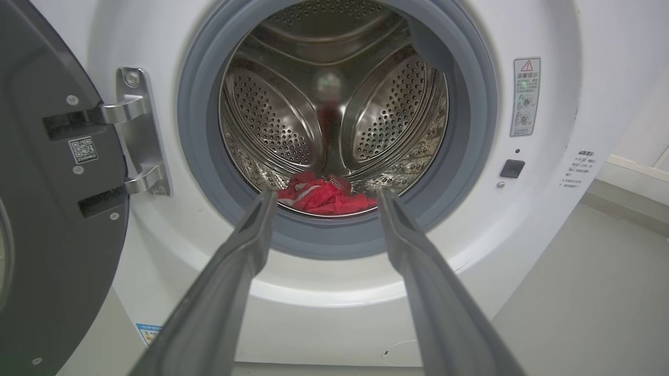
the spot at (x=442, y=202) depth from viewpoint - 12.8 in
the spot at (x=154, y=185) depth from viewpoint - 11.8 in
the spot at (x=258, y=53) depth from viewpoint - 22.5 in
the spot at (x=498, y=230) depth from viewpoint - 13.2 in
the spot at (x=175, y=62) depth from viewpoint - 9.4 in
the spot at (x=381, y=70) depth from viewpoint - 24.0 in
